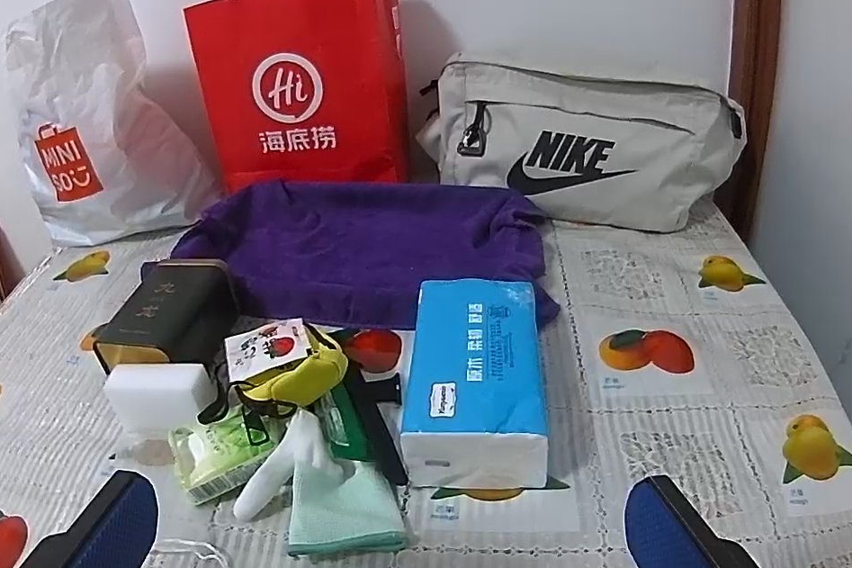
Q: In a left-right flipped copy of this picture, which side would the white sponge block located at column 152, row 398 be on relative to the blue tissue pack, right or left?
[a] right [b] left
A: [a] right
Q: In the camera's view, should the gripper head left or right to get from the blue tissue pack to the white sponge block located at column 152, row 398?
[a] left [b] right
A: [a] left
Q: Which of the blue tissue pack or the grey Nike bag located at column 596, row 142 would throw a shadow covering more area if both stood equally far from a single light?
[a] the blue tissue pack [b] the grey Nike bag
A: [b] the grey Nike bag
